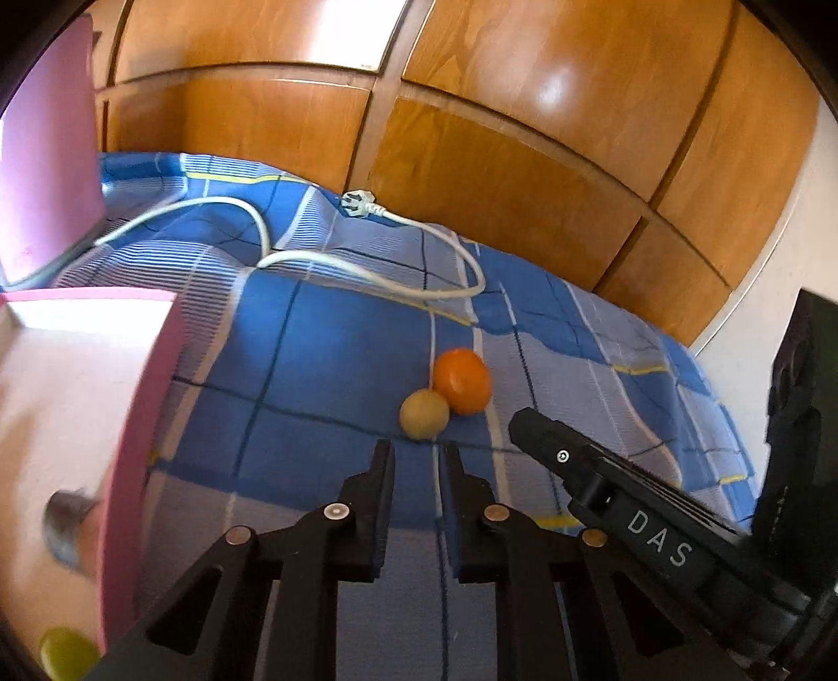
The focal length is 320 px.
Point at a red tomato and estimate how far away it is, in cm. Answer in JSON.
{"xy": [461, 374], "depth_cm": 17.9}
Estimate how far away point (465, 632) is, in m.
0.10
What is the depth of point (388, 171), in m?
0.31
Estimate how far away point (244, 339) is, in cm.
16.6
